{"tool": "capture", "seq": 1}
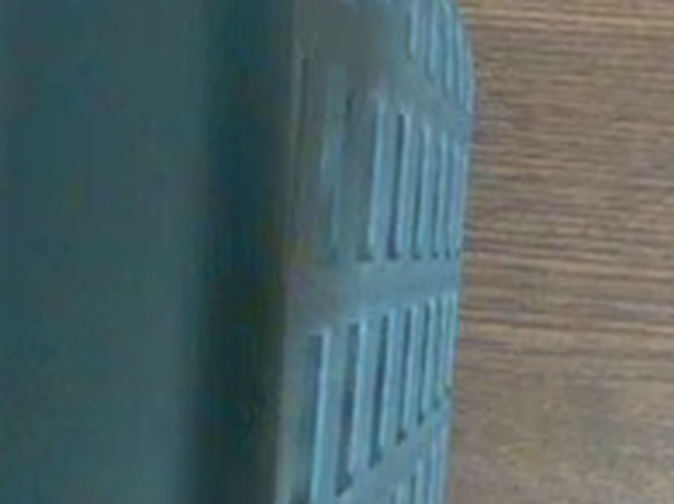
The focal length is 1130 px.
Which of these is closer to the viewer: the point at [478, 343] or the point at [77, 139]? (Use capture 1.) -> the point at [77, 139]
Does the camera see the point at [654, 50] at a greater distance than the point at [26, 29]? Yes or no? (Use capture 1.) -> yes
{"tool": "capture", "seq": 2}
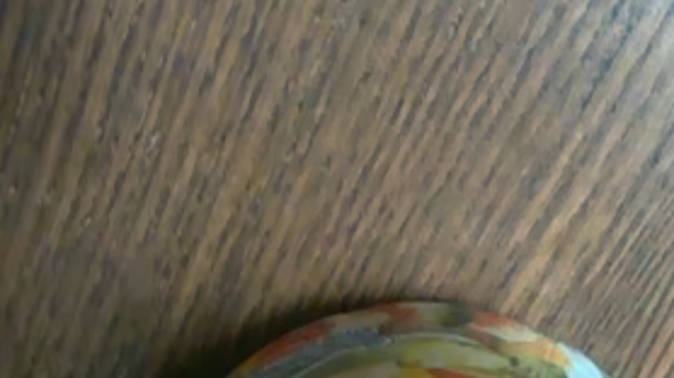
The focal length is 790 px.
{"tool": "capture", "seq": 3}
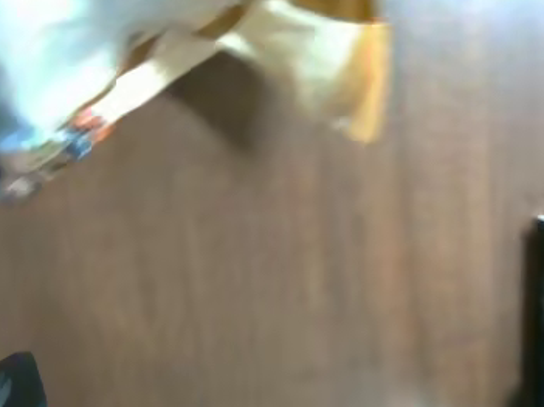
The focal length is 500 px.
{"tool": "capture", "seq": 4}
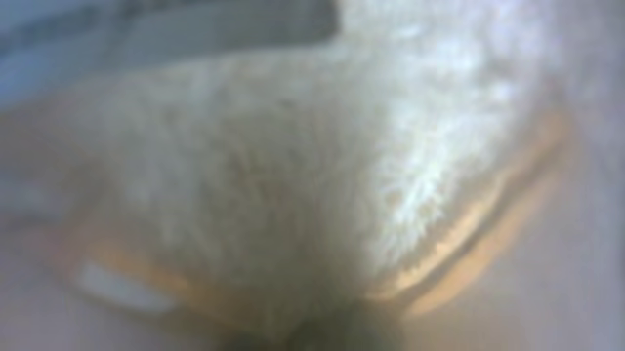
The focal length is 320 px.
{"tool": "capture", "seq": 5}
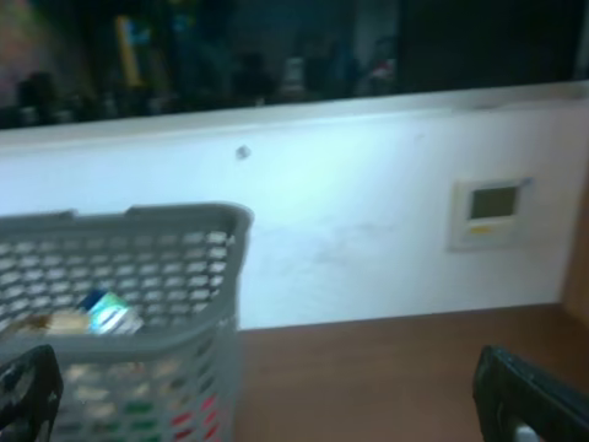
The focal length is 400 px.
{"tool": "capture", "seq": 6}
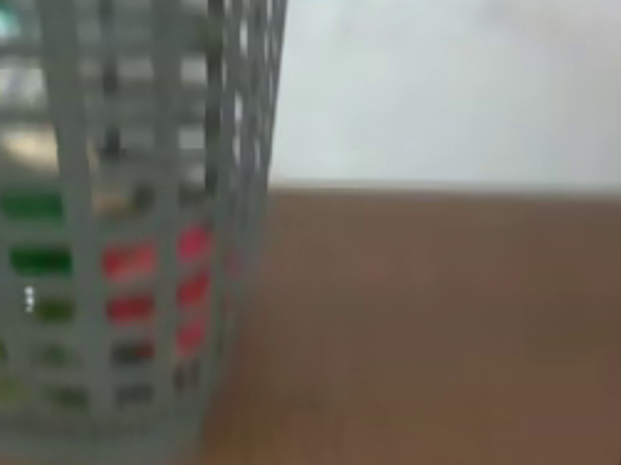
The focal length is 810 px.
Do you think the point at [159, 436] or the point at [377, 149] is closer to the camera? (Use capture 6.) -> the point at [159, 436]
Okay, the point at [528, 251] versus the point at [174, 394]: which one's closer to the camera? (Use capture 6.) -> the point at [174, 394]
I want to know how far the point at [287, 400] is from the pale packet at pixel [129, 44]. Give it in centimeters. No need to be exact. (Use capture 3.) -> around 21 cm
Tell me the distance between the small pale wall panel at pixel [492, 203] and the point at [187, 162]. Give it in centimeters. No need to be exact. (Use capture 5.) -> around 51 cm
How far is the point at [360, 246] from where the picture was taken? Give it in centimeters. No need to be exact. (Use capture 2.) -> around 10 cm
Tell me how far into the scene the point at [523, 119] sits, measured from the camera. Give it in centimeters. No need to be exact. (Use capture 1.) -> around 33 cm
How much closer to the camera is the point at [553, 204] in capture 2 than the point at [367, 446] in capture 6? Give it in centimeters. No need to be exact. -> 29 cm
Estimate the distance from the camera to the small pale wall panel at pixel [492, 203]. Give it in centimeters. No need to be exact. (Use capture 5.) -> around 68 cm
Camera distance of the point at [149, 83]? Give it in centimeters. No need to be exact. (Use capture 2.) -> around 9 cm
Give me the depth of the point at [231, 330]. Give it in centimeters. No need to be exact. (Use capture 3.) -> around 27 cm
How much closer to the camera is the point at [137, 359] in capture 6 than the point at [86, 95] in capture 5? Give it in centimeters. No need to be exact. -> 29 cm
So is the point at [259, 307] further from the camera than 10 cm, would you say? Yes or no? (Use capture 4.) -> no
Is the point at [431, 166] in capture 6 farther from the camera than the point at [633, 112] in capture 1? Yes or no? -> yes
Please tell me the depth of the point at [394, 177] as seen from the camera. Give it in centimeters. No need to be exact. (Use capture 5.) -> around 65 cm
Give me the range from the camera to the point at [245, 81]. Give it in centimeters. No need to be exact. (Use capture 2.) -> around 9 cm
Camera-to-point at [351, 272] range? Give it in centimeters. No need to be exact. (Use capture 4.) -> around 8 cm
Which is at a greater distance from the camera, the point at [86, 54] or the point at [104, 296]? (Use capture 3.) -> the point at [104, 296]
